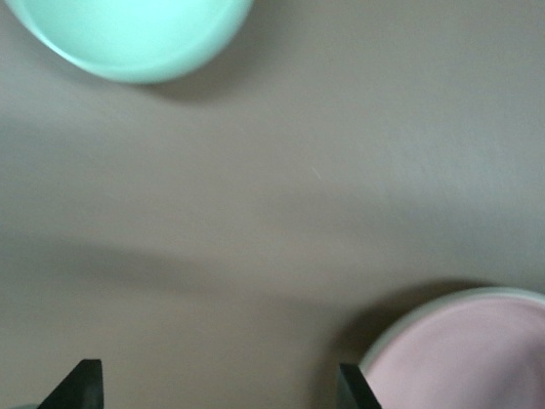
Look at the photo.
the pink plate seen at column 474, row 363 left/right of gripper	right
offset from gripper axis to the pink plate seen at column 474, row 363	right by 7.1 in; down by 1.8 in
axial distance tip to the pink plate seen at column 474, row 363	5.0 in
